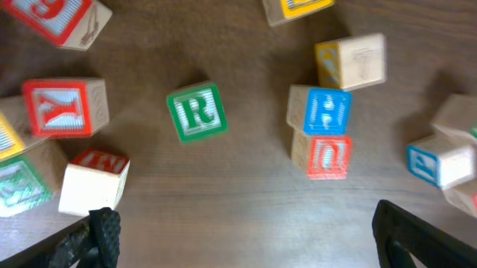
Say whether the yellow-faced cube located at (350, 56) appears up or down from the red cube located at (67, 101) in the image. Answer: up
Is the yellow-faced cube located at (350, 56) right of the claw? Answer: yes
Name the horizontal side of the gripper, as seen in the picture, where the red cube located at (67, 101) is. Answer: left
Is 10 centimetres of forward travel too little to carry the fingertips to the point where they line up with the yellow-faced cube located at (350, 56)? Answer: no
